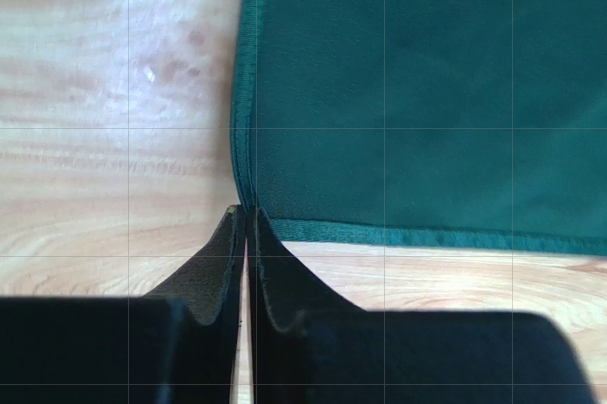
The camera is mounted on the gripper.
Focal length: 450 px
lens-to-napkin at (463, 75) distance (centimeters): 15.6
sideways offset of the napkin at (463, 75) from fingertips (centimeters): 7.6 to the right
